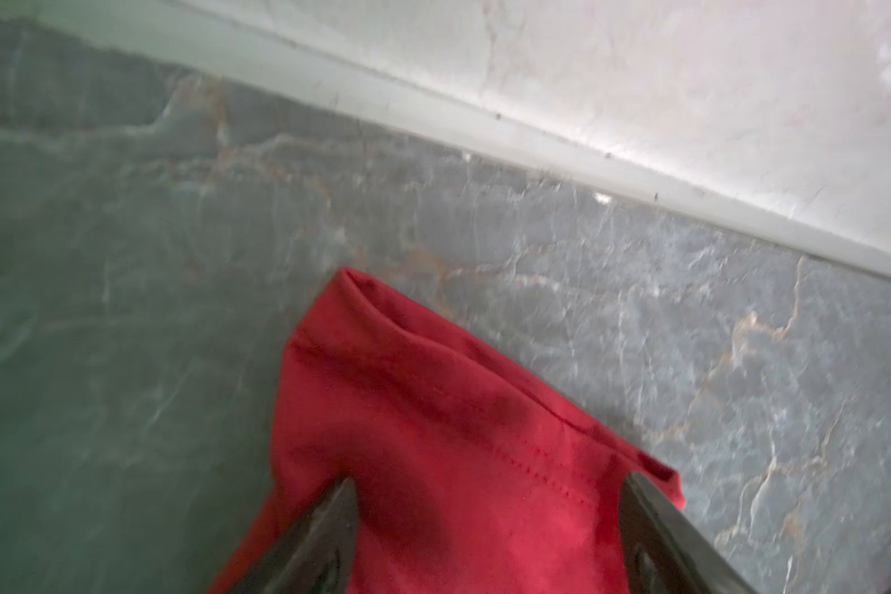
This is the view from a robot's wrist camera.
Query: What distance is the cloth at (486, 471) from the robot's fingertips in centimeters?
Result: 1.1
